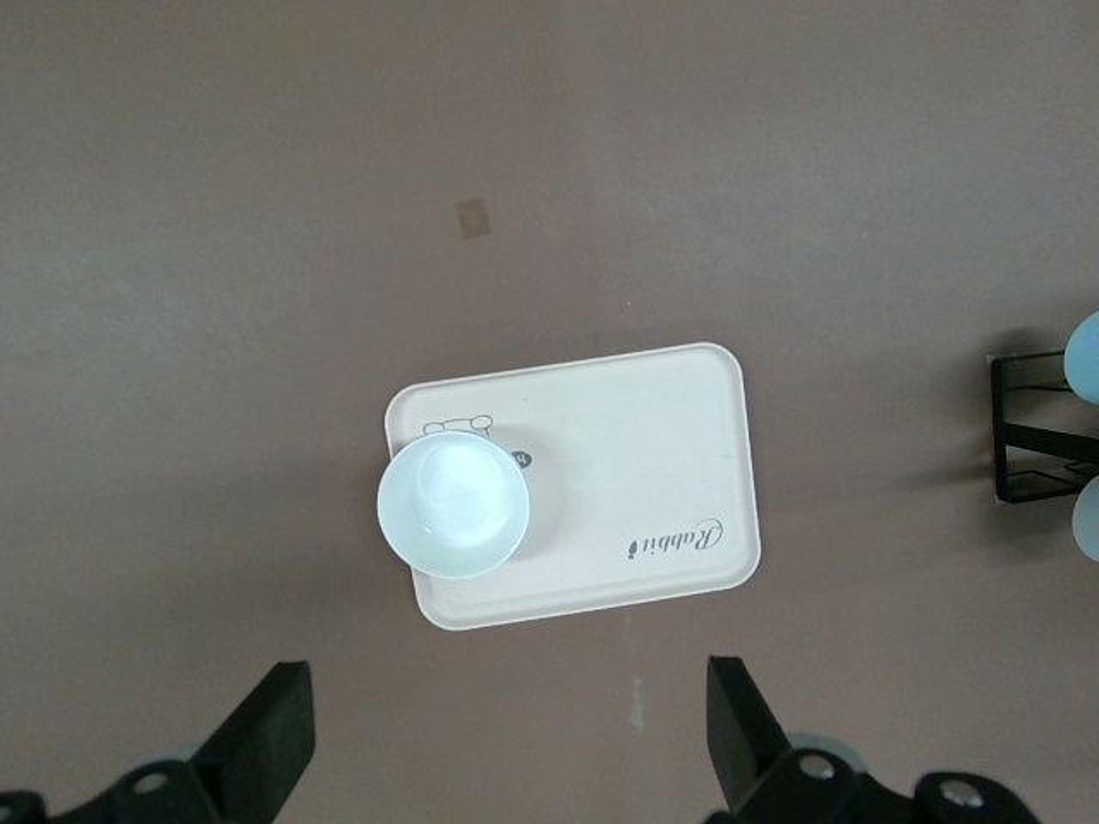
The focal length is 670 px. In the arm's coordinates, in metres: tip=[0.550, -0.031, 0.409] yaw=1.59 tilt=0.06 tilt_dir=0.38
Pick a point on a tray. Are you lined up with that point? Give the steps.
Tray: at (627, 445)
Spot straight below the gripper: (532, 421)
Error right in the image: about 0.082 m
Error up in the image: about -0.023 m
Image right, in the arm's axes = (cos(yaw), sin(yaw)) = (cos(1.59), sin(1.59)) = (-0.019, 1.000)
Image up, in the arm's axes = (-sin(yaw), cos(yaw)) = (-1.000, -0.019)
Move = error right * image right + error up * image up = 0.082 * (-0.019, 1.000) + (-0.023) * (-1.000, -0.019) = (0.021, 0.082) m
New position = tip + move = (0.550, -0.031) + (0.021, 0.082) = (0.571, 0.051) m
Length of the move = sqrt(0.021^2 + 0.082^2) = 0.085 m
Lined up (within 0.02 m)? 0.085 >= 0.02, so no
